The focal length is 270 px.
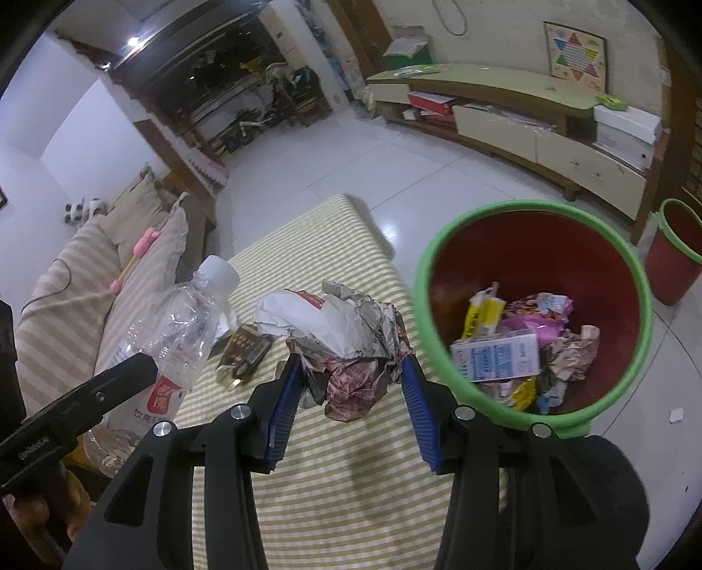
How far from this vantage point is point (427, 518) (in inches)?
5.84

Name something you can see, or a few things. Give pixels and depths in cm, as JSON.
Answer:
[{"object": "crumpled paper wad", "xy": [342, 338], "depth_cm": 10.6}, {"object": "red trash bin", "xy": [535, 211], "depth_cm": 24.3}]

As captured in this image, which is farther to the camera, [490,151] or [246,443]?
[490,151]

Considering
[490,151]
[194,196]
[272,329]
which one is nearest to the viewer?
[272,329]

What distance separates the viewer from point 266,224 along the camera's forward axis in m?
1.463

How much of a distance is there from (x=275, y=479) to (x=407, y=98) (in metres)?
1.728

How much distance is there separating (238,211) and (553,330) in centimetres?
198.3

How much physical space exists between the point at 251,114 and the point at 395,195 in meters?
3.698

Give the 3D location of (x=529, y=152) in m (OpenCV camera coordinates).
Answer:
(0.709, -0.570, 0.788)

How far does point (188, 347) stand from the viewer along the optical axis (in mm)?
135

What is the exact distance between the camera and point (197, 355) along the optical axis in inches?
5.46

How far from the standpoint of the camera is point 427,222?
966 mm

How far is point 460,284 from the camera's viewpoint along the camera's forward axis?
0.312 m

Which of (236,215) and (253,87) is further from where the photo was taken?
(253,87)

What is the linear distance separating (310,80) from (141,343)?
3.073 meters

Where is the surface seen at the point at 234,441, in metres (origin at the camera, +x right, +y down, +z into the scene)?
(-0.032, 0.041, 0.063)

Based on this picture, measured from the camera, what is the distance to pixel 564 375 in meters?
0.224

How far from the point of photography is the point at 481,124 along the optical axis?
912 millimetres
